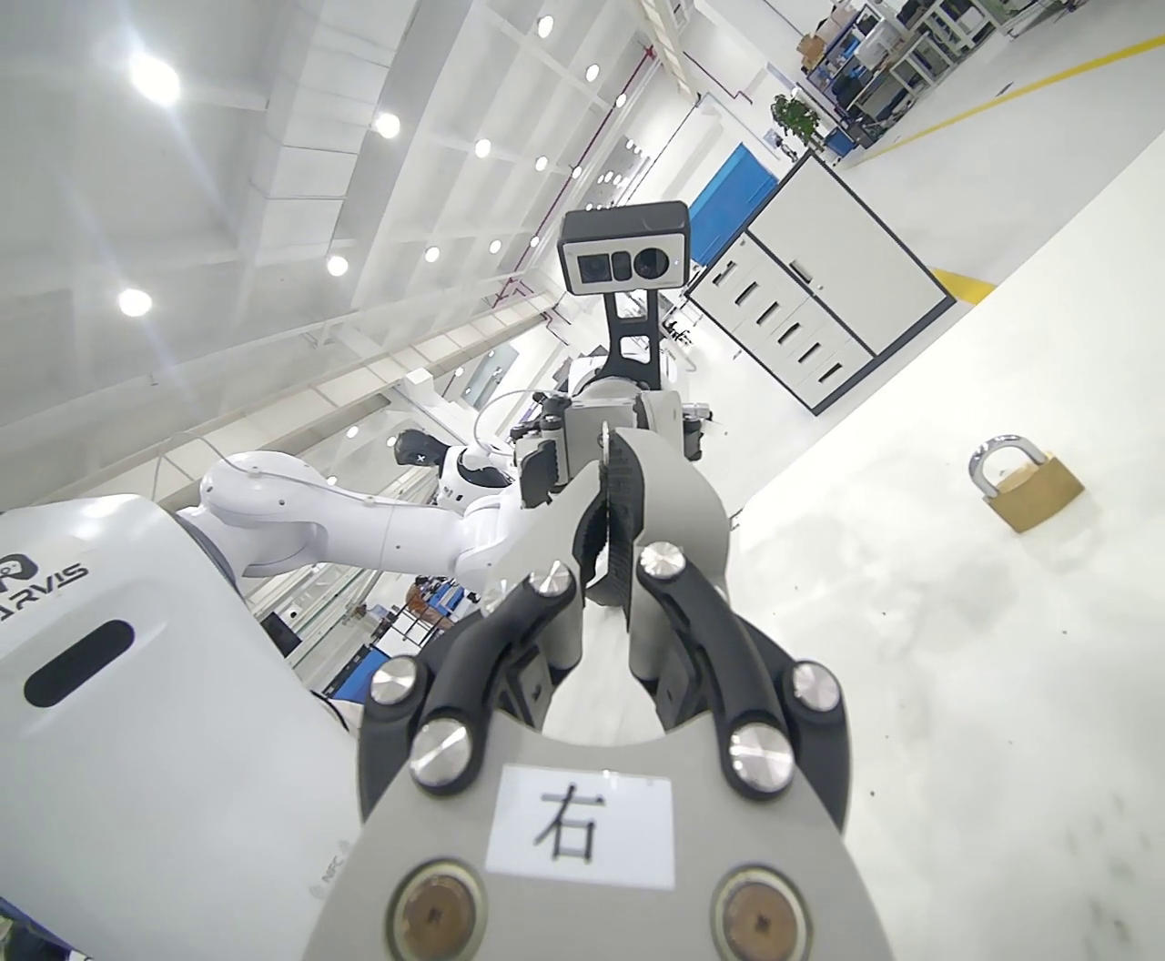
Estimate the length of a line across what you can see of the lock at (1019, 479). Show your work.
Physical size ~ 4.2 cm
Opposite edges: (991, 508), (1046, 453)
Apparent size = sqrt((1046 - 991)**2 + (508 - 453)**2) = 78 px
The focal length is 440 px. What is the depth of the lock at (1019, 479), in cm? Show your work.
Distance = focal length * physical size / apparent size = 440 * 4.2 / 78 = 23.7 cm
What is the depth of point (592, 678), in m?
1.930
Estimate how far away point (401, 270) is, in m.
4.751
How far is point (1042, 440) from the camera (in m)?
0.290
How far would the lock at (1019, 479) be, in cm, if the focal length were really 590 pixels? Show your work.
Distance = focal length * physical size / apparent size = 590 * 4.2 / 78 = 31.8 cm
